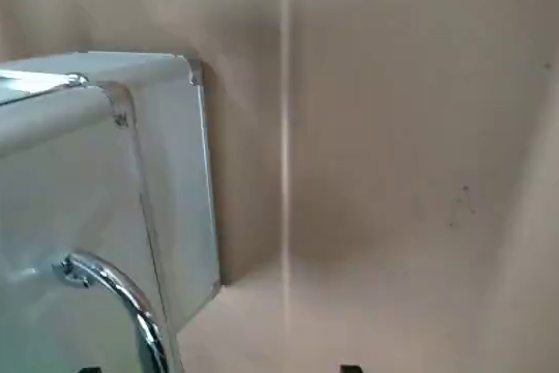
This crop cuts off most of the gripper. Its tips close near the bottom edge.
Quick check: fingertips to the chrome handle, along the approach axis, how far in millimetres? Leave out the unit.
54
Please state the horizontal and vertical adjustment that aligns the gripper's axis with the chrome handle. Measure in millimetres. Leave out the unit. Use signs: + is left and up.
(77, 28)
